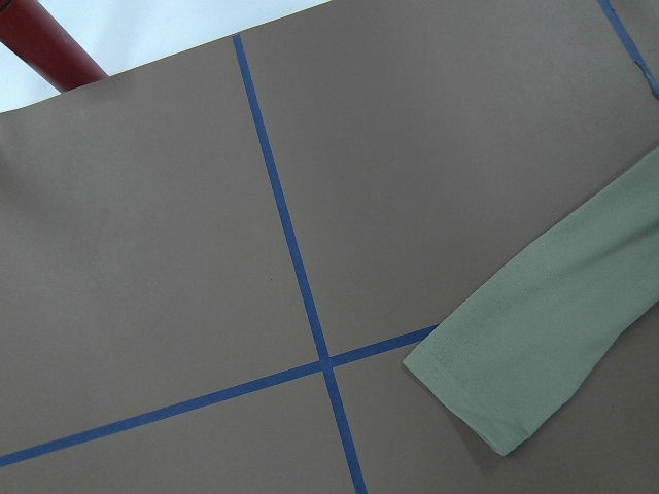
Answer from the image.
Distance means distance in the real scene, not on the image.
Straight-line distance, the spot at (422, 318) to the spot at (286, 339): thirteen centimetres.
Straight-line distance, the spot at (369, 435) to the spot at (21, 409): thirty-six centimetres.
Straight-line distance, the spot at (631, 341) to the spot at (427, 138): twenty-seven centimetres.
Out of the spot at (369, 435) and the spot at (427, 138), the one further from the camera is the spot at (427, 138).
